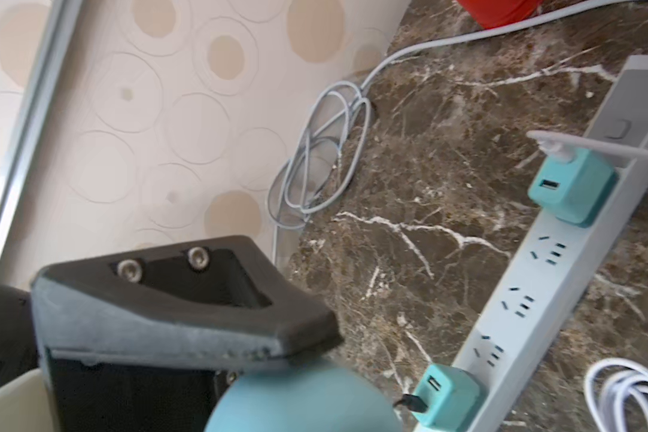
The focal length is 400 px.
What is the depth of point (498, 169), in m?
0.395
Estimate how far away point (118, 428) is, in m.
0.122
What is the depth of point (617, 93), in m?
0.290
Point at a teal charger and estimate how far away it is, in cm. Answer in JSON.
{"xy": [571, 188], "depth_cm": 25.5}
